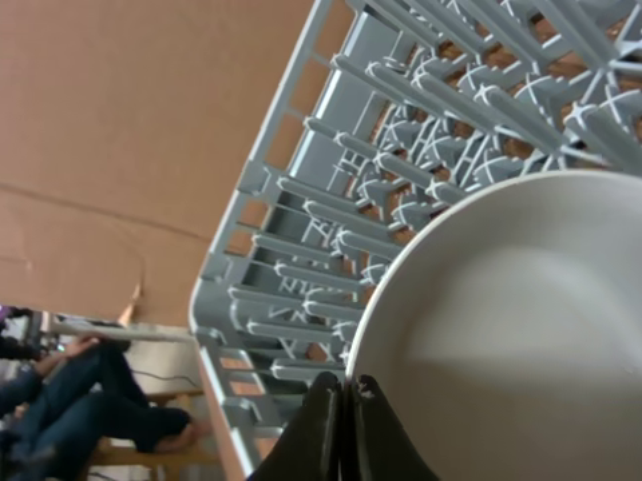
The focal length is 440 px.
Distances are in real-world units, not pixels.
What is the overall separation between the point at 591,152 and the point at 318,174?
0.245 metres

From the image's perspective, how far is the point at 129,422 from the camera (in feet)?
5.723

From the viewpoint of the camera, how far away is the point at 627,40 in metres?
0.223

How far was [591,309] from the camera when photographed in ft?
0.431

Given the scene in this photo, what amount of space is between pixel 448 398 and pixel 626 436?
0.057 meters

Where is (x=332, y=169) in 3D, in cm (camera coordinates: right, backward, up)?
(1.2, -41.9, 6.9)

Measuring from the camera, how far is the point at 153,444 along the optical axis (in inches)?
73.36

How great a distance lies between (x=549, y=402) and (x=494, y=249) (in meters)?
0.054

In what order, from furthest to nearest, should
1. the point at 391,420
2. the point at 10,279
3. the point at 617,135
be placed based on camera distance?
the point at 10,279
the point at 617,135
the point at 391,420

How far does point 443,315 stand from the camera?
134 mm

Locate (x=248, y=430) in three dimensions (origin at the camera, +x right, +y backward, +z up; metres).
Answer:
(-0.052, -0.312, -0.136)

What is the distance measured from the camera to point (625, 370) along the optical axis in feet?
0.426

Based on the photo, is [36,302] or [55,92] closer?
[55,92]

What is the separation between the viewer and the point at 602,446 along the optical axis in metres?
0.130

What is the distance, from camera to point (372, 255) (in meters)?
0.346

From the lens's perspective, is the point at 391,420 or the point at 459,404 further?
the point at 459,404

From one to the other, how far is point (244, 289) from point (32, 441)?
1554 mm

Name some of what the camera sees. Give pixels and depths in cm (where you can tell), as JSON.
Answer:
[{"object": "dish rack", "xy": [452, 80]}, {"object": "large white plate", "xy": [559, 336], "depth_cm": 13.4}]
